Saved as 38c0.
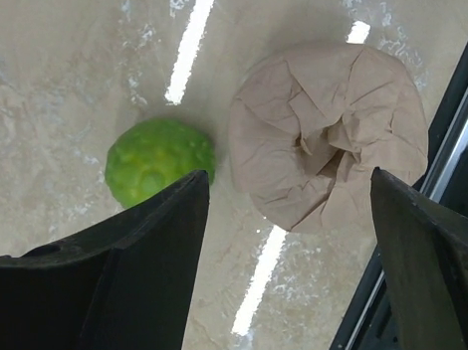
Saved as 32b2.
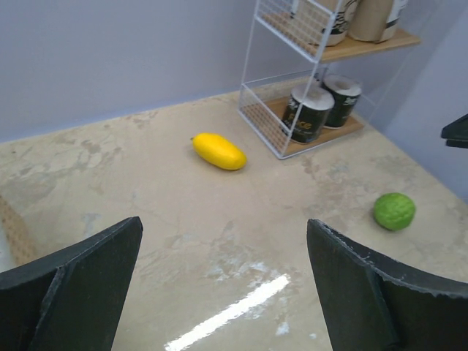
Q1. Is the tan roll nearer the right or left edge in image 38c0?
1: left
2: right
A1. 2

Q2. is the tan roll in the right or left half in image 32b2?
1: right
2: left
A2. 1

